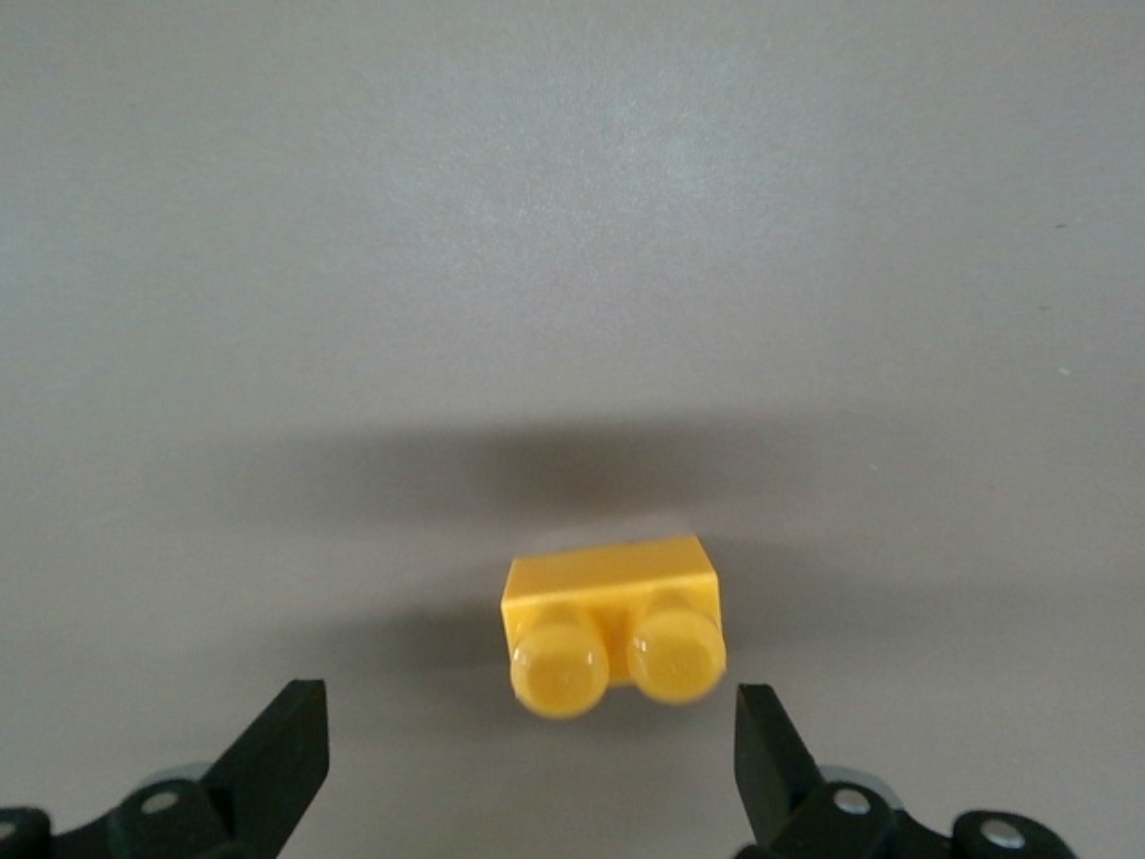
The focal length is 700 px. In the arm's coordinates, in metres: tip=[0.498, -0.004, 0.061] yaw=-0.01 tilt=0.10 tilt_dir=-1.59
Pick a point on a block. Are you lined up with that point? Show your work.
Block: pixel (598, 618)
Going straight down, the gripper lands at: (539, 653)
Offset right in the image ≈ 0.016 m
Offset up in the image ≈ 0.002 m
Image right, in the arm's axes = (cos(yaw), sin(yaw)) = (cos(-0.01), sin(-0.01)) = (1.000, -0.010)
Image up, in the arm's axes = (-sin(yaw), cos(yaw)) = (0.010, 1.000)
Move = offset right × image right + offset up × image up = 0.016 × (1.000, -0.010) + 0.002 × (0.010, 1.000) = (0.016, 0.002) m
New position = tip + move = (0.498, -0.004) + (0.016, 0.002) = (0.514, -0.002) m
Length of the move = √(0.016² + 0.002²) = 0.016 m
Lined up (within 0.02 m)? 0.016 < 0.02, so yes
